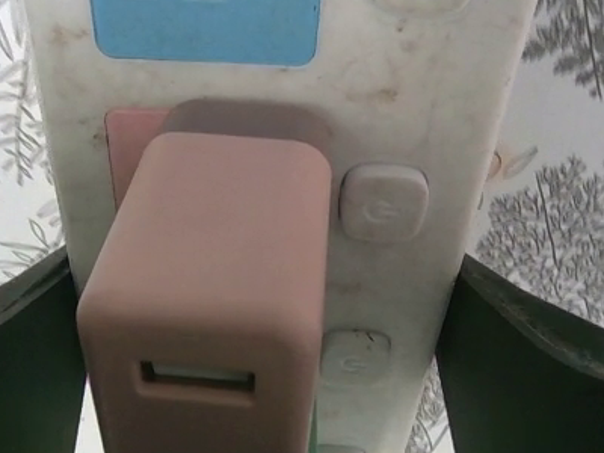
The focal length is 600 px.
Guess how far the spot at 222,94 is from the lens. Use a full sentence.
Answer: The distance between the lens and the spot at 222,94 is 3.5 inches.
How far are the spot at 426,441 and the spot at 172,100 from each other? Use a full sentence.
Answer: The segment joining the spot at 426,441 and the spot at 172,100 has a length of 6.5 inches.
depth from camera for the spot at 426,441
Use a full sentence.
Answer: The camera sees the spot at 426,441 at a depth of 8.3 inches.
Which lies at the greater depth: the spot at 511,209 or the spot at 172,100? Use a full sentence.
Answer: Of the spot at 511,209 and the spot at 172,100, the one with the larger depth is the spot at 511,209.
